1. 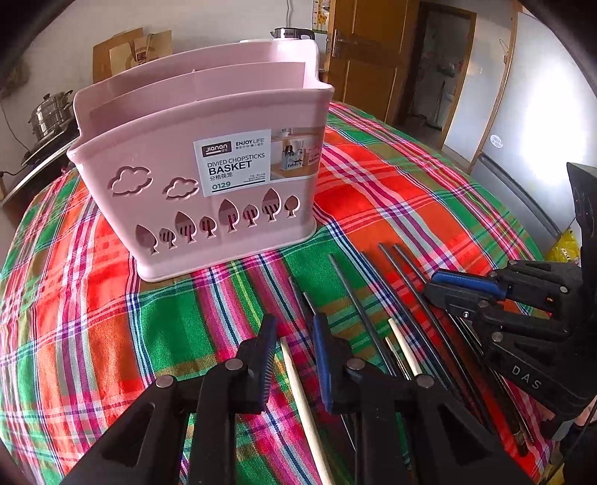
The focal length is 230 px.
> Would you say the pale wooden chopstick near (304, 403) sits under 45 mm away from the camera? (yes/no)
No
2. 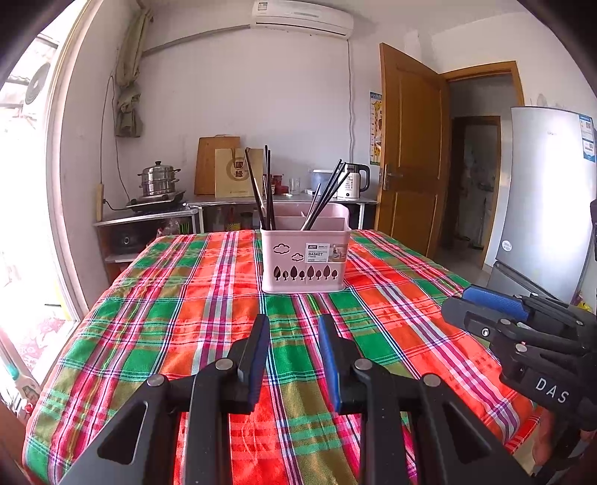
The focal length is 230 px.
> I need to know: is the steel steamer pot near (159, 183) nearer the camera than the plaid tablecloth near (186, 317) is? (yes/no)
No
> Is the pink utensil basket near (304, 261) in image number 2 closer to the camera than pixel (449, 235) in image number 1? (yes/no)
No
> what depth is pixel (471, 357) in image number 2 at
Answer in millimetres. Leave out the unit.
225
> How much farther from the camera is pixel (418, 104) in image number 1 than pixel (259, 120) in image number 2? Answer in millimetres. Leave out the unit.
914
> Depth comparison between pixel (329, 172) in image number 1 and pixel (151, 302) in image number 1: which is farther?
pixel (329, 172) in image number 1
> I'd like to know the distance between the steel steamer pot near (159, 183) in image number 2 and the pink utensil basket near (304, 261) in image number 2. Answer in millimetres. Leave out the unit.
1290
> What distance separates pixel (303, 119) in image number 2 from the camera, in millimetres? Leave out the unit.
1525
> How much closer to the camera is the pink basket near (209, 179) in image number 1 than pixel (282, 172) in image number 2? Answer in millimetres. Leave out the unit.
1550
